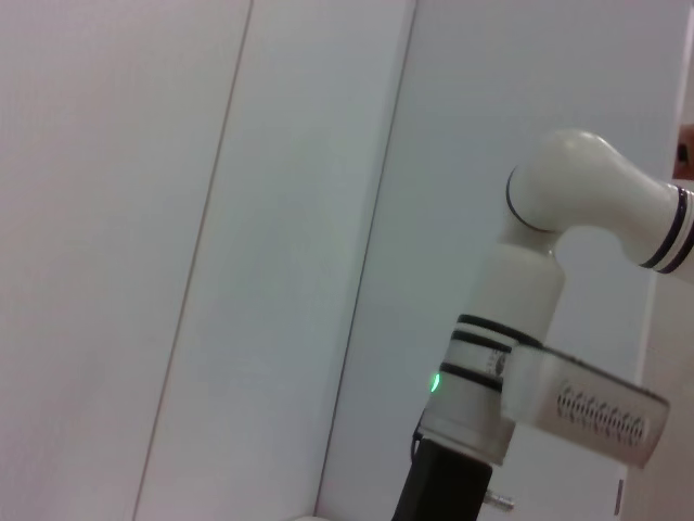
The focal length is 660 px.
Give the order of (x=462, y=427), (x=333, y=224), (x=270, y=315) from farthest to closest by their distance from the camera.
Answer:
(x=333, y=224) → (x=270, y=315) → (x=462, y=427)

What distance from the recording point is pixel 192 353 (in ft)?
2.134

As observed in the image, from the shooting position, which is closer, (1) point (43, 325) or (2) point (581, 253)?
(1) point (43, 325)

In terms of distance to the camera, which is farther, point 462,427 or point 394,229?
point 394,229

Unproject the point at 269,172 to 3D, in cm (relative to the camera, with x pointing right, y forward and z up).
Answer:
(-7.8, 73.3, 10.3)

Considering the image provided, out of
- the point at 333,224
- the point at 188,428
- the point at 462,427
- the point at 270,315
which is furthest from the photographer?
the point at 333,224

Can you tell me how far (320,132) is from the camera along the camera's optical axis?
825 millimetres

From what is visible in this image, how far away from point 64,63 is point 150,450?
13.54 inches

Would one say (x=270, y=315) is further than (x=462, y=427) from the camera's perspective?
Yes

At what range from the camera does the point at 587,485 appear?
81.9 centimetres

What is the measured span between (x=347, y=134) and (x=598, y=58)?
0.354 meters

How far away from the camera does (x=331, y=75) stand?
2.739 ft

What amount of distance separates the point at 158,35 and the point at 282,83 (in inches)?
7.70

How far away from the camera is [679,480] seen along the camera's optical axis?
1.619m

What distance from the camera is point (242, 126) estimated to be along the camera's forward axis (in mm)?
680

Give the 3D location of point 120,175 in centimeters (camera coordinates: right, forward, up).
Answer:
(-17.8, 54.1, 7.2)

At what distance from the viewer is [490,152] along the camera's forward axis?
36.91 inches

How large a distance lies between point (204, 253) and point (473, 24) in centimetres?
58.3

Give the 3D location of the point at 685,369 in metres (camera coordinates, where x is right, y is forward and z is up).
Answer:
(0.873, 1.683, -0.266)

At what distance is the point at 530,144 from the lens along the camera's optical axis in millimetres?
917

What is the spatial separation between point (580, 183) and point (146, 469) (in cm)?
44.9

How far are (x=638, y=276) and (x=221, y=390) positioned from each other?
1.746 feet

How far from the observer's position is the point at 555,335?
2.826ft
